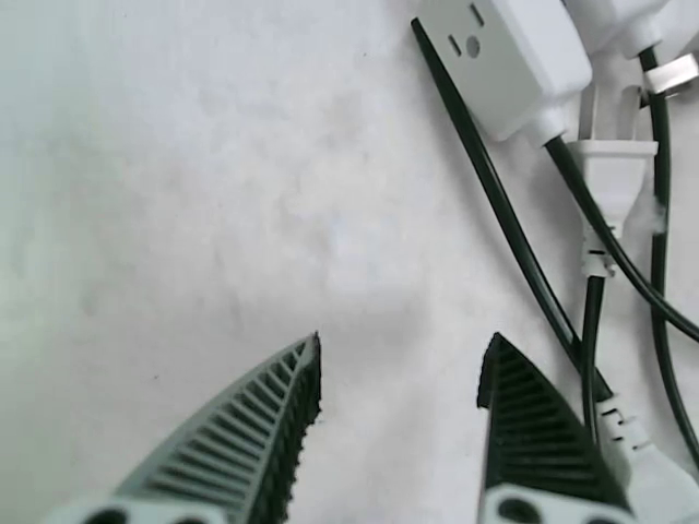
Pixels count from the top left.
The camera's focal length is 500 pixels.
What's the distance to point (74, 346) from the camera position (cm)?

15.3

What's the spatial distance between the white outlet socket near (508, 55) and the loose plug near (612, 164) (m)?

0.038

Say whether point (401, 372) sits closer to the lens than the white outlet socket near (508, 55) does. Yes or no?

no

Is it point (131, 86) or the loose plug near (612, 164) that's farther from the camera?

point (131, 86)

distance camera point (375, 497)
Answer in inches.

5.6

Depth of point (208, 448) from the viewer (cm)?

9.0

